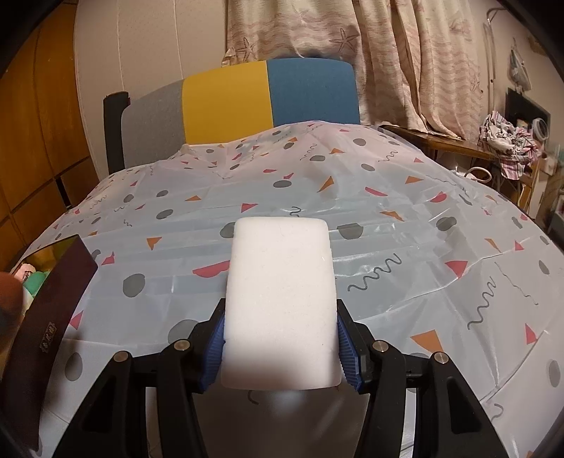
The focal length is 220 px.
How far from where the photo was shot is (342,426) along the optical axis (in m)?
0.089

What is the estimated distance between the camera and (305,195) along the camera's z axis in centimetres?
31.1

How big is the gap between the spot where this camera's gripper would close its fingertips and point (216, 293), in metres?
0.075

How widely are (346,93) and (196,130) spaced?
656mm

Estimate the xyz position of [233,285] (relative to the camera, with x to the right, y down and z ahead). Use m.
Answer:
(-0.024, 0.020, 0.107)

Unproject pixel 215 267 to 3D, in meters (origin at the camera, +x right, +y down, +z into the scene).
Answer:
(-0.064, 0.022, 0.205)

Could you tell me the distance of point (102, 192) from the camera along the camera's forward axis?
484mm

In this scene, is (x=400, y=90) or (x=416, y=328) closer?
(x=416, y=328)

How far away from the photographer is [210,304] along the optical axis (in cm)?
17.0

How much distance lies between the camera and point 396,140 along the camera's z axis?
474mm

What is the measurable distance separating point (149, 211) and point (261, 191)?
0.204 m

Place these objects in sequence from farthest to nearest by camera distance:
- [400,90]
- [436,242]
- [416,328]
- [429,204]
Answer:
[400,90], [429,204], [436,242], [416,328]

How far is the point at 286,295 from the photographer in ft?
0.339

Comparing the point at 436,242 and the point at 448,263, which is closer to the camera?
the point at 448,263

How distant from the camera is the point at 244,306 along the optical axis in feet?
0.328

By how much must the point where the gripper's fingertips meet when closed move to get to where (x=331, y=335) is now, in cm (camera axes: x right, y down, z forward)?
(2.3, 0.6, -3.5)

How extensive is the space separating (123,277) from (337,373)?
9.30 inches

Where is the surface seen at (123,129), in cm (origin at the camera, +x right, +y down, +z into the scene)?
(-78.3, -57.9, 75.1)

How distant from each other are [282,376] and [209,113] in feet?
3.091

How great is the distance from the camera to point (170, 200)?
0.355m

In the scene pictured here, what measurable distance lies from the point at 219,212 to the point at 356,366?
0.873 feet

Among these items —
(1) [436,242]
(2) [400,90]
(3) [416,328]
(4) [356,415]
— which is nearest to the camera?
(4) [356,415]

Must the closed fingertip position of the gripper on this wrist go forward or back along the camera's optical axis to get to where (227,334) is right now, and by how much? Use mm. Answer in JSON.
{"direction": "back", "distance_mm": 36}

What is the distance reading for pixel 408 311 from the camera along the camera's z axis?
0.147 m

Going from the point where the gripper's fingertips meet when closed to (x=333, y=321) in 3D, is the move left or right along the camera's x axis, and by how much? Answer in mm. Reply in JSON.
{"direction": "right", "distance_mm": 24}

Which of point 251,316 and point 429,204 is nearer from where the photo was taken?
point 251,316

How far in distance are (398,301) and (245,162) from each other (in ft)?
1.718
